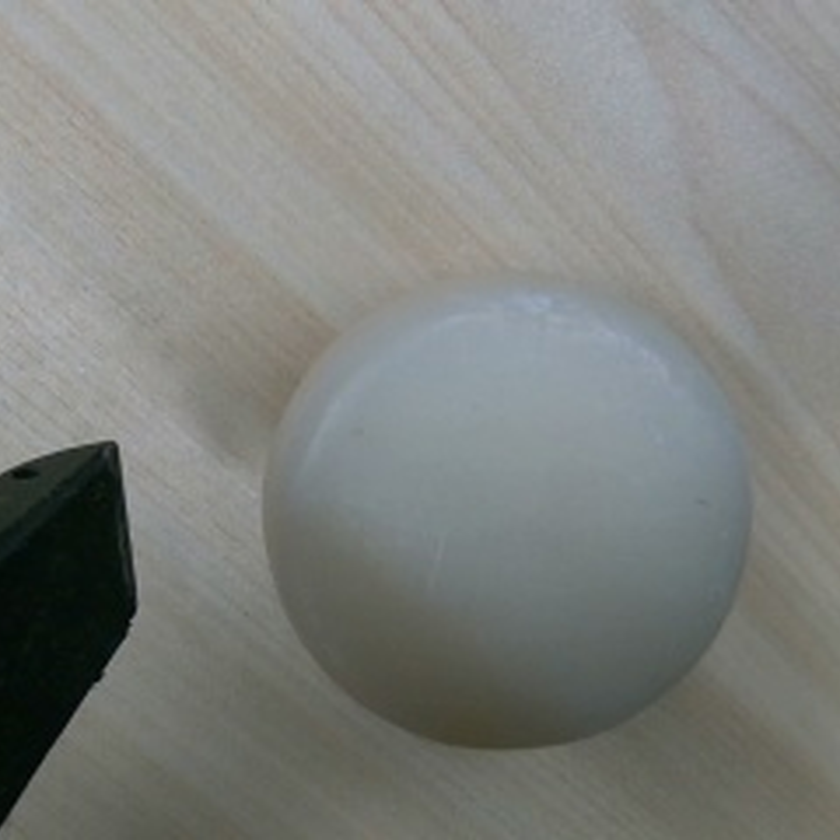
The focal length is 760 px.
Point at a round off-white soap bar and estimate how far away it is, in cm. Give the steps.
Position in the image: (509, 505)
Edges: (264, 512), (750, 512)
Size in the image = 750 - 264 = 486 px
Actual size: about 6.3 cm
Depth = focal length * actual size / size in the image = 760 * 6.3 / 486 = 9.9 cm
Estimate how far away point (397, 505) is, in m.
0.09
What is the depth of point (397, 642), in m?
0.10
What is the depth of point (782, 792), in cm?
14.9
